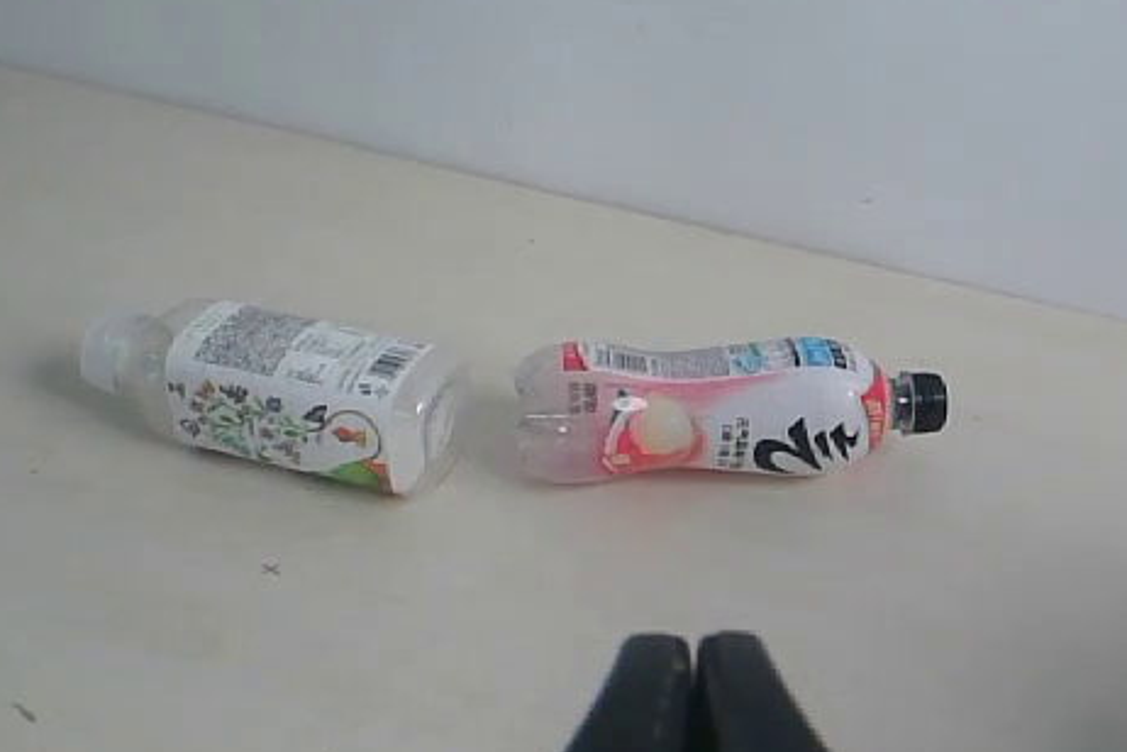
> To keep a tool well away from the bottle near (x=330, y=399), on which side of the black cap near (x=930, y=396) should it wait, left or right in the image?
right
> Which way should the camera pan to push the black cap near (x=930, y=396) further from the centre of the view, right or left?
left
